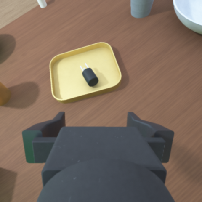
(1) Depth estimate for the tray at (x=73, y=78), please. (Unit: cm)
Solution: 31.3 centimeters
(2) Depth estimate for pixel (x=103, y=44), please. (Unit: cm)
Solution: 33.3 centimeters
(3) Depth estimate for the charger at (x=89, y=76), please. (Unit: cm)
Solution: 27.5 centimeters
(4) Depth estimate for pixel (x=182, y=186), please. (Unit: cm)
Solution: 21.0 centimeters
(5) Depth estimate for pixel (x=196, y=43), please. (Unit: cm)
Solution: 31.2 centimeters
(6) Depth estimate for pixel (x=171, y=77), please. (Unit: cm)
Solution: 28.6 centimeters
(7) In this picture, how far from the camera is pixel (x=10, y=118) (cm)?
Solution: 29.4 centimeters
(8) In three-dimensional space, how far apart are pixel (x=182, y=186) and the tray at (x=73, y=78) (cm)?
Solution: 28.0 centimeters
